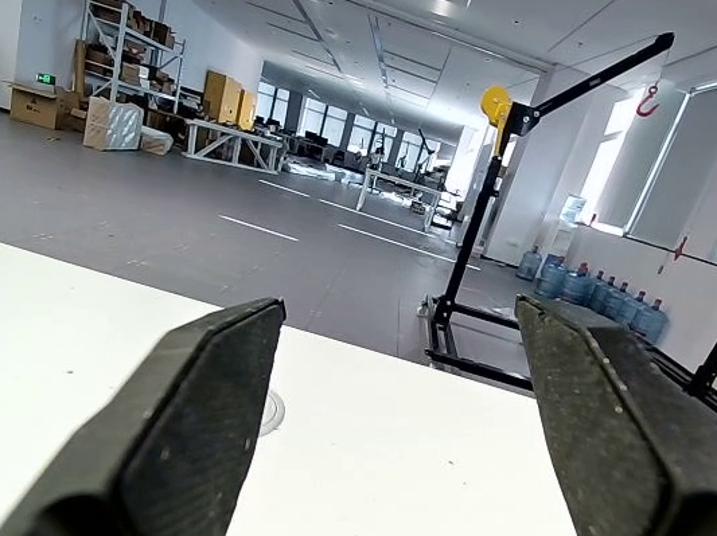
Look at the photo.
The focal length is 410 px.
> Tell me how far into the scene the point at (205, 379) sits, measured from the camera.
Depth: 6.6 cm.
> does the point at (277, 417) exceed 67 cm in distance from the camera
no
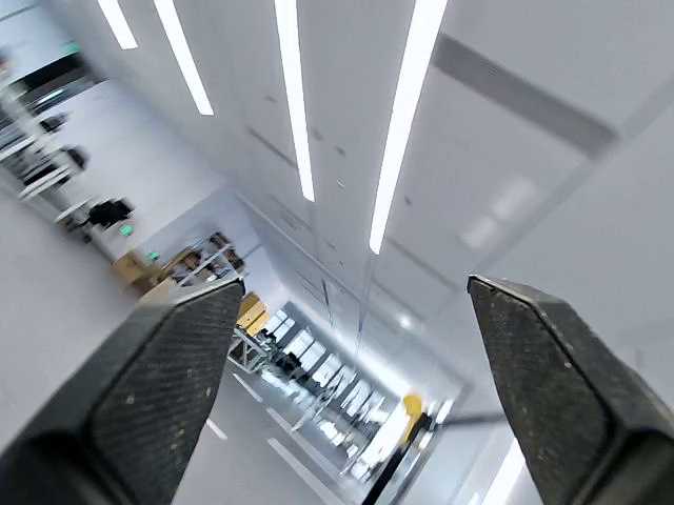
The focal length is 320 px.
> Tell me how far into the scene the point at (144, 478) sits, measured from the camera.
Depth: 6.3 cm.
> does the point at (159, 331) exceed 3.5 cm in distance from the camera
yes
